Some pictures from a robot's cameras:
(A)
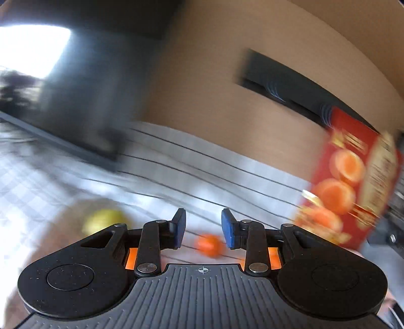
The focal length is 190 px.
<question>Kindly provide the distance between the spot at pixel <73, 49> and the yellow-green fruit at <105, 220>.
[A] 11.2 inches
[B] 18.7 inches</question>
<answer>[A]</answer>
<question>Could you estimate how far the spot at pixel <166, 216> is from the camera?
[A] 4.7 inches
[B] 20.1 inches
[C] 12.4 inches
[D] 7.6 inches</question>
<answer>[C]</answer>
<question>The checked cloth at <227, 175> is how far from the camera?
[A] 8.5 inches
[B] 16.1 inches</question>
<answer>[B]</answer>
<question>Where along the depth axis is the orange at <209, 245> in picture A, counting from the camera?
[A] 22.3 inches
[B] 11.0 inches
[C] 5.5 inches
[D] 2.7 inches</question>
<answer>[B]</answer>
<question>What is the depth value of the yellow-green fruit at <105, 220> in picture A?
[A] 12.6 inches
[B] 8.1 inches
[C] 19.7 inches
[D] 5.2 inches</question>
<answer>[B]</answer>
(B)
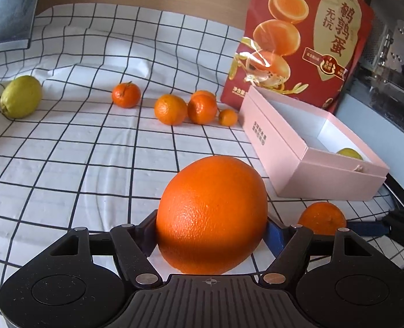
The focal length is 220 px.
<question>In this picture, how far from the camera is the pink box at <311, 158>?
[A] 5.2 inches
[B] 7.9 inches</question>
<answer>[B]</answer>
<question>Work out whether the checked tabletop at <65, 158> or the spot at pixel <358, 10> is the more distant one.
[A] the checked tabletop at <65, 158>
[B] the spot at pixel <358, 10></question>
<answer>[B]</answer>
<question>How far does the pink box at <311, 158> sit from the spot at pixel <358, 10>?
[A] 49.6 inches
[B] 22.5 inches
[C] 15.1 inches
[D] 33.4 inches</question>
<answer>[C]</answer>
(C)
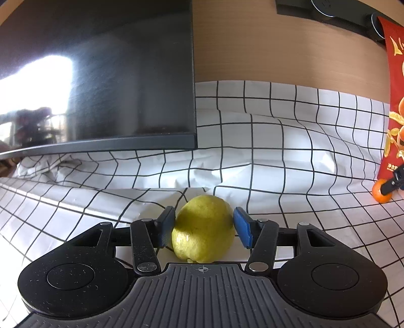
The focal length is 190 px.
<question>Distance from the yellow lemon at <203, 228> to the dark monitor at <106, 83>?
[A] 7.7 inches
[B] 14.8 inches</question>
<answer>[A]</answer>
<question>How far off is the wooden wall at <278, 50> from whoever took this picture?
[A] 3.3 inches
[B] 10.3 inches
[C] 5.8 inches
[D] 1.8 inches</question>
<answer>[B]</answer>
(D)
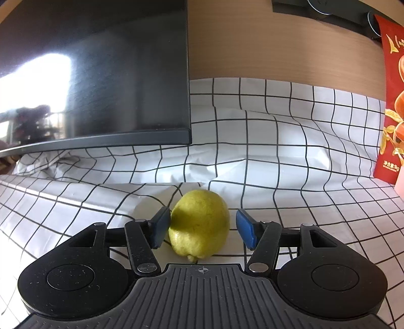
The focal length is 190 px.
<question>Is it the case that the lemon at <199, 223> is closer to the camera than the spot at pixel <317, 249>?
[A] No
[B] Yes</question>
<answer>[A]</answer>
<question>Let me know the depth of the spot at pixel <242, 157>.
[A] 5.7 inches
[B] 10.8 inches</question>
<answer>[B]</answer>
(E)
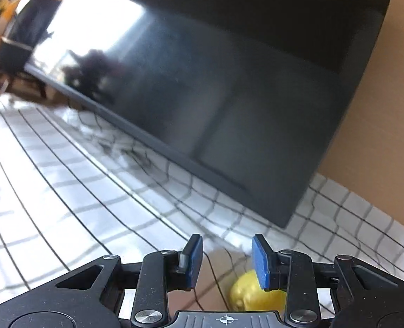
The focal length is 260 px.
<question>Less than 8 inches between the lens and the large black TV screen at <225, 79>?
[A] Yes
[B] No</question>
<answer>[B]</answer>
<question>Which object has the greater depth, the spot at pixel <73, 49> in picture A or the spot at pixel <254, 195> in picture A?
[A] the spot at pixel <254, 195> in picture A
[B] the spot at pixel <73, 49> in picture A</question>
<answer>[A]</answer>
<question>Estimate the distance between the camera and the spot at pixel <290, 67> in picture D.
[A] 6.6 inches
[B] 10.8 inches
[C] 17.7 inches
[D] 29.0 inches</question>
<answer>[B]</answer>
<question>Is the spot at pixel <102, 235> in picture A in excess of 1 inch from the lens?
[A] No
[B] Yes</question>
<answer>[B]</answer>
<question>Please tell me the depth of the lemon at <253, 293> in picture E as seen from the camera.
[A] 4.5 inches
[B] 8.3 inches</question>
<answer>[B]</answer>
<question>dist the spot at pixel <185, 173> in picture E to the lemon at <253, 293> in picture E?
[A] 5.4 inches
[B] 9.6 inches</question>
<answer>[B]</answer>
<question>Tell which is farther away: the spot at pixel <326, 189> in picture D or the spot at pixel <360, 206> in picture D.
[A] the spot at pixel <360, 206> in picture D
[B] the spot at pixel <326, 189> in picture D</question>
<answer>[B]</answer>
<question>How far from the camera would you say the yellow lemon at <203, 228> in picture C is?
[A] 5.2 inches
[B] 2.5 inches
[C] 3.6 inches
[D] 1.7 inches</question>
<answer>[A]</answer>
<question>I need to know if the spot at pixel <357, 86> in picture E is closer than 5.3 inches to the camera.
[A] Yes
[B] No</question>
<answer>[B]</answer>
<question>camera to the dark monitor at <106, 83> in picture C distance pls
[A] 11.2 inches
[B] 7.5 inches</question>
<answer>[B]</answer>
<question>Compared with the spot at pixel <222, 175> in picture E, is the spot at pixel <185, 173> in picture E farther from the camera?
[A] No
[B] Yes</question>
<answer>[B]</answer>
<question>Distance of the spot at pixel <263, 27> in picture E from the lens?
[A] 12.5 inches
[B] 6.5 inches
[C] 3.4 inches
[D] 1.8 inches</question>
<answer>[A]</answer>
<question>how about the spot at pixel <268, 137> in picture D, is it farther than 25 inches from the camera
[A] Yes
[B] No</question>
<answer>[B]</answer>
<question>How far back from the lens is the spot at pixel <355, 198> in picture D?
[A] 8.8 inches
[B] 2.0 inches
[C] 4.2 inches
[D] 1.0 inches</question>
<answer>[A]</answer>
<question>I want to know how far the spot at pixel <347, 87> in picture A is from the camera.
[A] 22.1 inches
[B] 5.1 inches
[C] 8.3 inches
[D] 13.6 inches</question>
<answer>[D]</answer>
